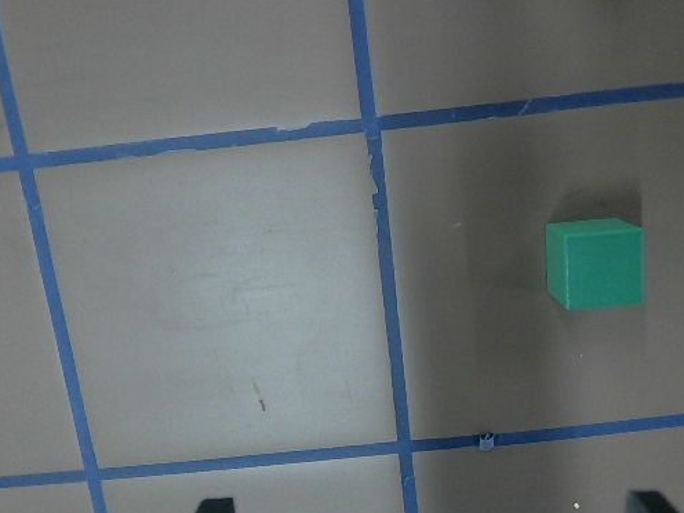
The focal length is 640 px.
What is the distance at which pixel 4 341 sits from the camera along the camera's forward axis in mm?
481

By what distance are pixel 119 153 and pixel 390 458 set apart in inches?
11.60

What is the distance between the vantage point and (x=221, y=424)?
19.03 inches

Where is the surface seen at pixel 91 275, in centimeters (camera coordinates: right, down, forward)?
(-17.8, 1.4, 46.7)

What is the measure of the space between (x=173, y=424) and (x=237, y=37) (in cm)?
28.2

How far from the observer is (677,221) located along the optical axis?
0.432 meters

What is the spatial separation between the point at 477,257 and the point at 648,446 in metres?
0.197

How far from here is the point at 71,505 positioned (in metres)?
0.505

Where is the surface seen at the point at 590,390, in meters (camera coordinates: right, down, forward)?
(0.183, 0.099, 0.460)

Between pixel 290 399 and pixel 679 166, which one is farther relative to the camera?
pixel 290 399

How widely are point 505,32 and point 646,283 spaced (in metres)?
0.199

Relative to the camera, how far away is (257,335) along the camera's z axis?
468 mm

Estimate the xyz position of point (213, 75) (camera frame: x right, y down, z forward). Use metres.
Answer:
(-0.085, -0.120, 0.434)

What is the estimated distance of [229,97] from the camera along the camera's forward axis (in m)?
0.436

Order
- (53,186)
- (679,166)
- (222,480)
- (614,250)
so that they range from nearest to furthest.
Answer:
1. (614,250)
2. (679,166)
3. (53,186)
4. (222,480)

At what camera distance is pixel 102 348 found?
0.477 metres

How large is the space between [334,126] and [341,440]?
0.232 metres

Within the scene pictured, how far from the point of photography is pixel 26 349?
481 mm

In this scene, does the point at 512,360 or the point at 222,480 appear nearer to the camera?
the point at 512,360

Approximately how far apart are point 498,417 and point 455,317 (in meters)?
0.084

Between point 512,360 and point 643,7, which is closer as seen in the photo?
point 643,7

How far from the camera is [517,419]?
46.8 cm

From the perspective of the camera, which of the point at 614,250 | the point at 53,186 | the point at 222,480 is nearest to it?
the point at 614,250
